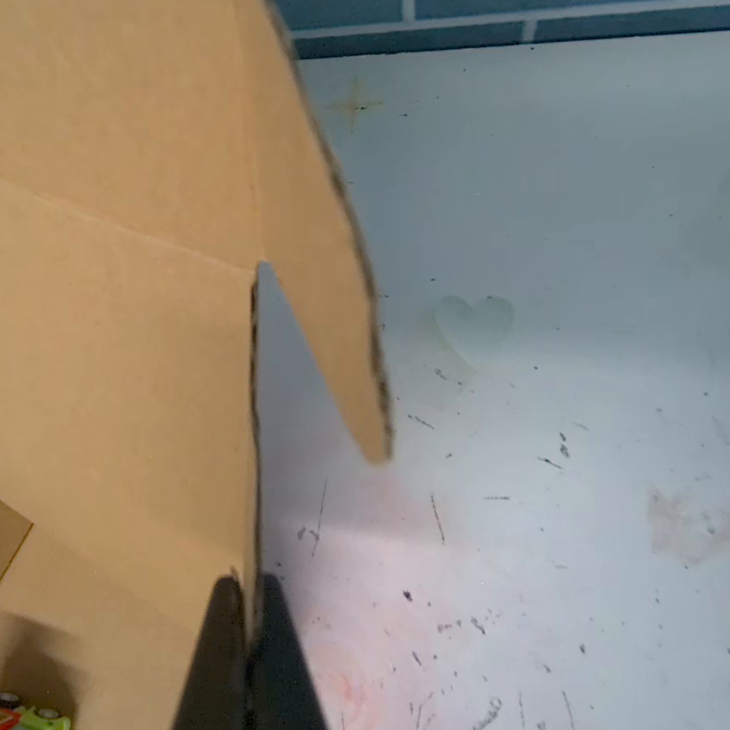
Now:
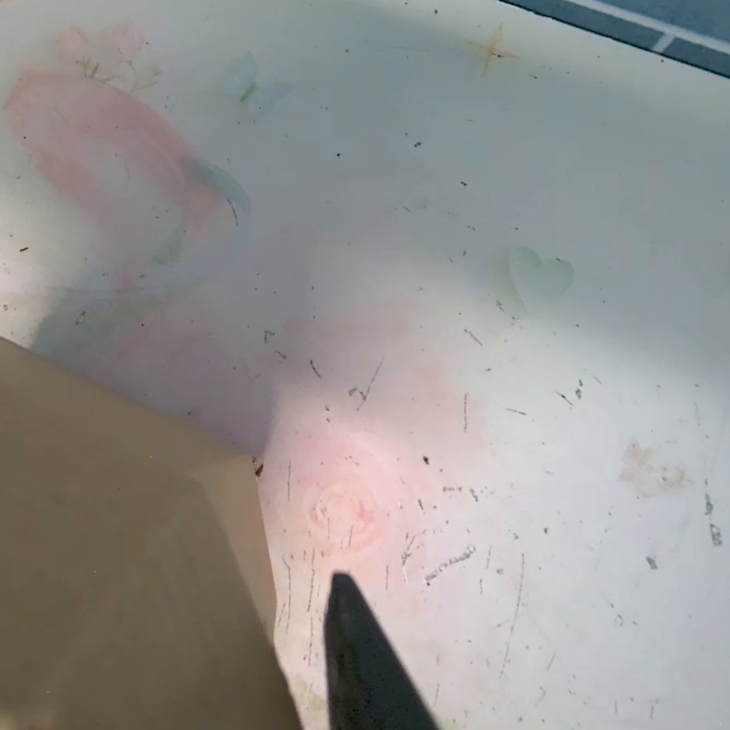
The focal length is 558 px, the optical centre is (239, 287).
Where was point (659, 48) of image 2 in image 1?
[528, 37]
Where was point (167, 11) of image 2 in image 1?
hidden
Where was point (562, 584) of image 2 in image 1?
[628, 721]
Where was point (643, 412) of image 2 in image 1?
[652, 450]
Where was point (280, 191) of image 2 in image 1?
hidden
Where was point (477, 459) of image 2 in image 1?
[469, 577]
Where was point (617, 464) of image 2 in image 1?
[644, 528]
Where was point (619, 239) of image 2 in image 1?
[552, 251]
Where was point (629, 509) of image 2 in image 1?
[680, 586]
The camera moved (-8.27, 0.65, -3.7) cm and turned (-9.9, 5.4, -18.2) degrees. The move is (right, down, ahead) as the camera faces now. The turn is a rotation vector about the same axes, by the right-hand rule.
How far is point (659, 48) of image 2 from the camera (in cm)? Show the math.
Same point in image 1: (528, 37)
Lens distortion: small, but non-square pixels can throw off triangulation
Estimated depth: about 34.5 cm
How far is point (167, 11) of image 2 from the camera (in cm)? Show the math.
Same point in image 1: hidden, so can't triangulate
Estimated depth: about 38.0 cm
